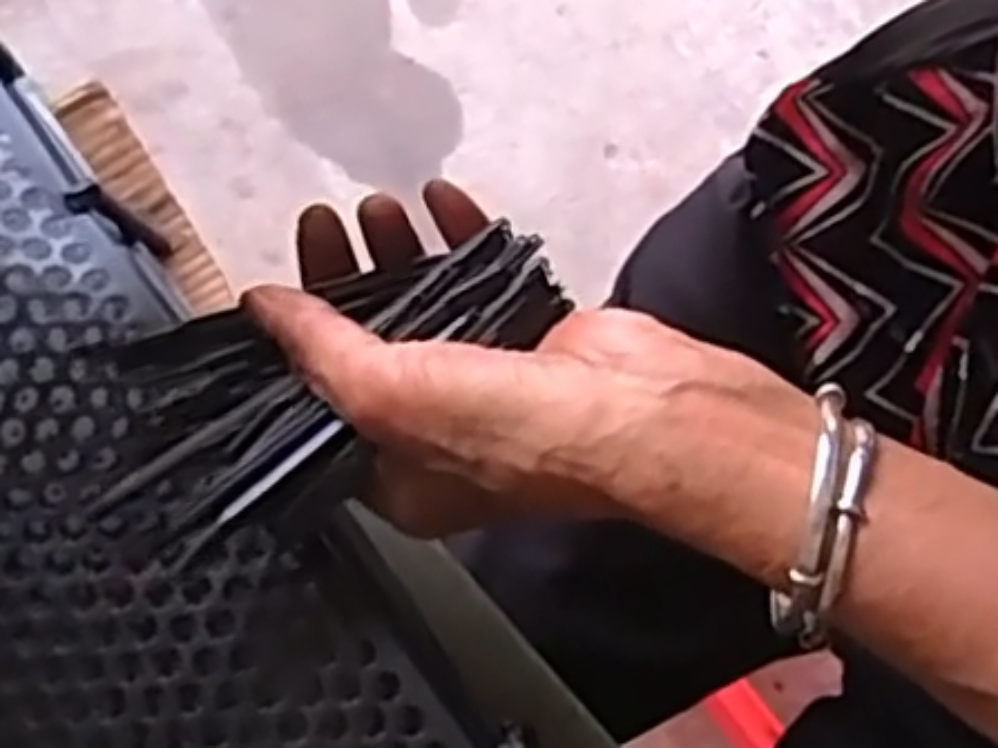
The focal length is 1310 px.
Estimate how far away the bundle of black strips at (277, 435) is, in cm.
37.1
